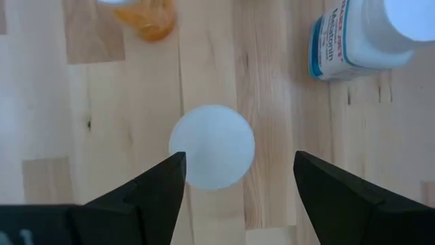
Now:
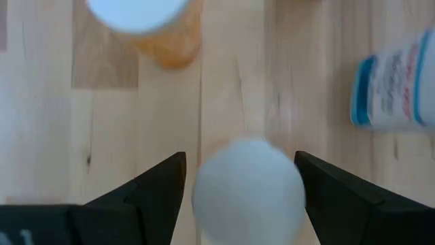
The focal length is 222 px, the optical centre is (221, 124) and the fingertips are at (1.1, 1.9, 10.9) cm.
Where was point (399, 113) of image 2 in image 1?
[337, 58]
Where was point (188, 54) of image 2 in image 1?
[165, 25]
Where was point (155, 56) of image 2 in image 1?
[137, 28]
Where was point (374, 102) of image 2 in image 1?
[321, 53]
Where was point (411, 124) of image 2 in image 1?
[346, 67]
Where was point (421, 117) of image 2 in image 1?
[348, 58]
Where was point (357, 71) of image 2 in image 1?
[312, 29]
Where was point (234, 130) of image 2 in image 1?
[210, 91]
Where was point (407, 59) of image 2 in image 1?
[339, 11]
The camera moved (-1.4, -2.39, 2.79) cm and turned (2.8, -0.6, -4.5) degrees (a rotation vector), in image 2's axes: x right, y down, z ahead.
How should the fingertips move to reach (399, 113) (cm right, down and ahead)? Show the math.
Match in image 1: (337, 58)
Lens distortion: small
With the camera's turn undone = (337, 58) rotated by (-2.8, 0.6, 4.5) degrees = (343, 79)
Shift in x = 343 - 399 = -56 px
Pixels from centre = 343 - 221 = 122 px
Depth = (focal length * move right - pixels from centre * move ahead) / shift = (222 * (-1.4) - 122 * 2.79) / (-56) = (-310.8 - 340.38) / (-56) = -651.18 / (-56) = 11.6 cm
Right of the camera ≈ 9.5 cm
Down from the camera ≈ -0.6 cm
Offset = (right, down, depth) - fingertips = (9.5, -0.6, 11.6) - (1.1, 1.9, 10.9) = (8.4, -2.5, 0.7) cm
Between the fingers? no
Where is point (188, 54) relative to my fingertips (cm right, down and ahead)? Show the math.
Match in image 1: (165, 25)
Lens distortion: small
With the camera's turn undone = (165, 25) rotated by (-2.8, 0.6, 4.5) degrees = (176, 34)
Shift in y = 34 - 54 = -20 px
Pixels from centre = 34 - 124 = -90 px
Depth = (focal length * move down - pixels from centre * move ahead) / shift = (222 * (-2.39) - (-90) * 2.79) / (-20) = (-530.58 - (-251.1)) / (-20) = -279.48 / (-20) = 14.0 cm
Right of the camera = (x - centre x) * depth / focal length = (188 - 221) * 14.0 / 222 = -2.1 cm
Down from the camera = (y - centre y) * depth / focal length = (54 - 124) * 14.0 / 222 = -4.4 cm
Offset = (right, down, depth) - fingertips = (-2.1, -4.4, 14.0) - (1.1, 1.9, 10.9) = (-3.2, -6.3, 3.1) cm
Between the fingers? no
